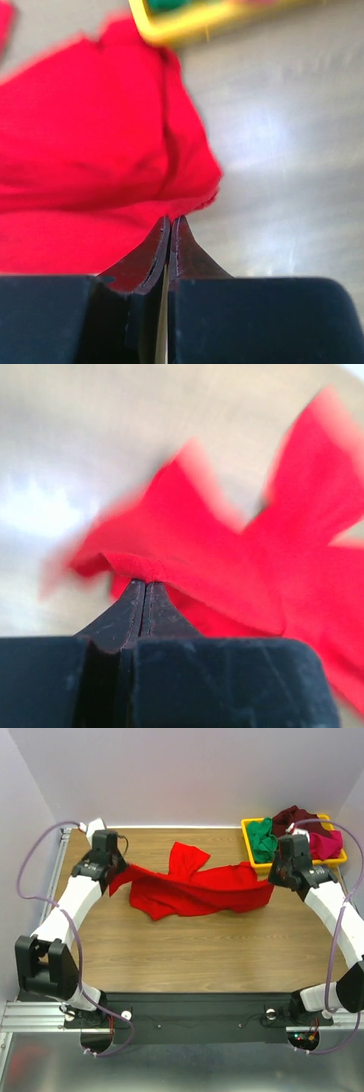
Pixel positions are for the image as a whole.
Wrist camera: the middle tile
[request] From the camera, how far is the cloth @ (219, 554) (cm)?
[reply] 33.2 centimetres.
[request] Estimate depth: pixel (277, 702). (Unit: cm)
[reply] 3.0 centimetres.
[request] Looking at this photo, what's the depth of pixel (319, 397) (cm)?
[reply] 38.0 centimetres.
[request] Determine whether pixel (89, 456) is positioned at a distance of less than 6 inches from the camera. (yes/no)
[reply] No.
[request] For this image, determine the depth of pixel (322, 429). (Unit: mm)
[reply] 382 millimetres.
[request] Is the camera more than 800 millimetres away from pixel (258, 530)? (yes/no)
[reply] No.
